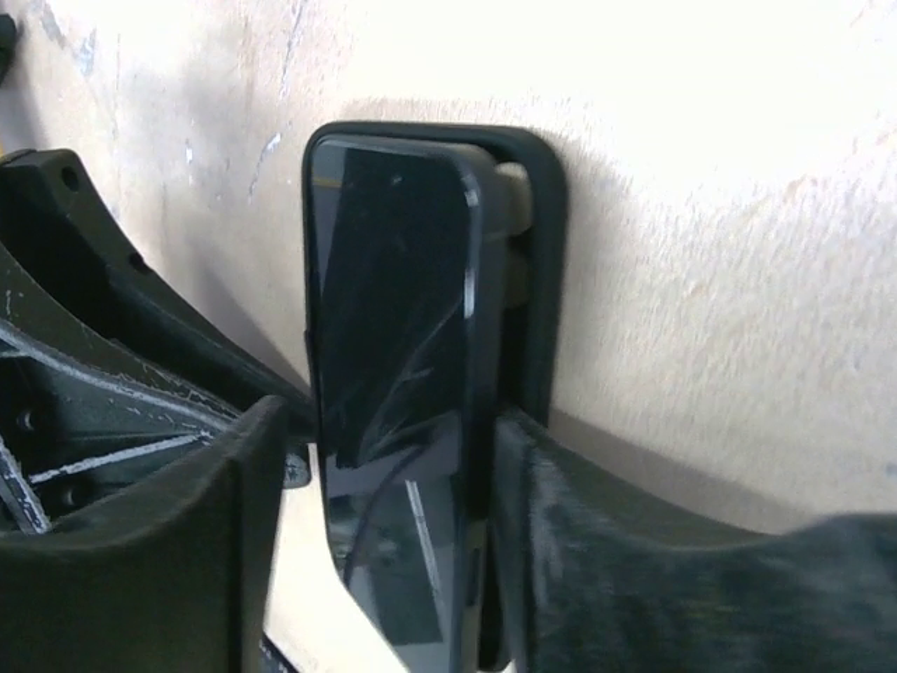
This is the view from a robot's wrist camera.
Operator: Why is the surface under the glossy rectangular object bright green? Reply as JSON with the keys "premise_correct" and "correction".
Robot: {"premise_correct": false, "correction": "The surface is not bright green; it is a pale cream colour."}
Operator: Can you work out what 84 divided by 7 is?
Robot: 84 divided by 7 is 12.
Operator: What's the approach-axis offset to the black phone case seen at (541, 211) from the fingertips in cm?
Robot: 1.9cm
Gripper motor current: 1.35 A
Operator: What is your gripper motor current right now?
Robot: 1.35 A
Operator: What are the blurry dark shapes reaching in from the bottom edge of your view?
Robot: They look like the fingers of my gripper.
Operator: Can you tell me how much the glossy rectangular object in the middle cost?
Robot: I can't tell what it cost from a photo.
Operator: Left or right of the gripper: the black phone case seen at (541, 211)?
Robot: Right
